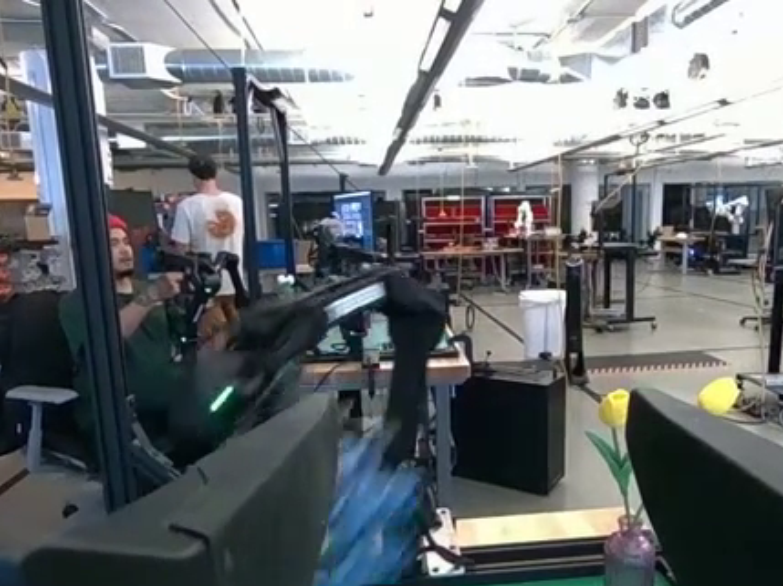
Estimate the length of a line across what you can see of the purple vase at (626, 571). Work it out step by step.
Real span ~ 5.9 cm
Endpoints: (605, 571), (654, 573)
Span in pixels = sqrt((654 - 605)**2 + (573 - 571)**2) = 49 px
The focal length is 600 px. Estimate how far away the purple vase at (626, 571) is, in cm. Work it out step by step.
Depth = focal length * real span / span in pixels = 600 * 5.9 / 49 = 72.2 cm
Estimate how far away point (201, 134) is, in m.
5.02
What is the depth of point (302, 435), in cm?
8.4
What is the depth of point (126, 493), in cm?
77.1
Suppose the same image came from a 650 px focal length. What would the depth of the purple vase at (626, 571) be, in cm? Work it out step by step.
Depth = focal length * real span / span in pixels = 650 * 5.9 / 49 = 78.3 cm
